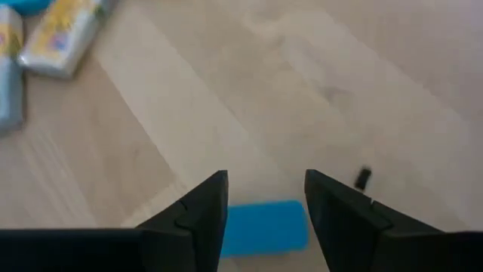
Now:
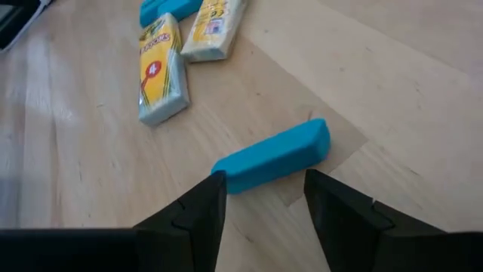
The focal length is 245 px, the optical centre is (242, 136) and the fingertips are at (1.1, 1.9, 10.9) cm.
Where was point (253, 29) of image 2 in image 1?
[104, 51]
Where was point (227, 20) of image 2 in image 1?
[74, 39]
